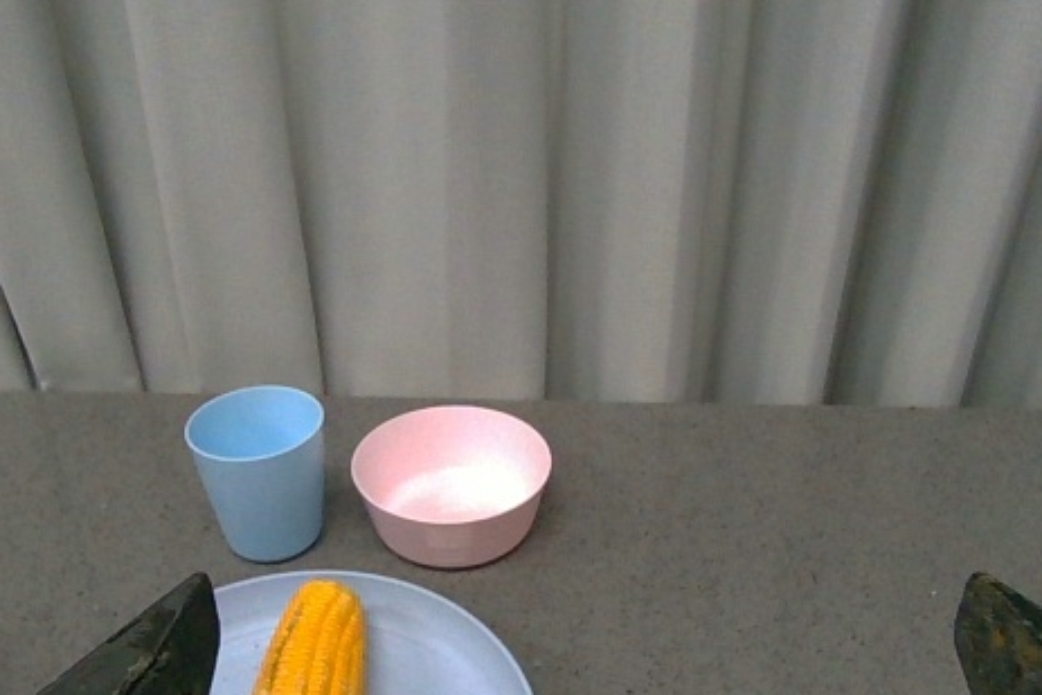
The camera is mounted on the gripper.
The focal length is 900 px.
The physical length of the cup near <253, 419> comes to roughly 4.0 inches.
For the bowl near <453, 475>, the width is 4.4 inches.
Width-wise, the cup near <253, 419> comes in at 2.6 inches.
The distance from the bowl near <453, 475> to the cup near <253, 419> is 5.3 inches.
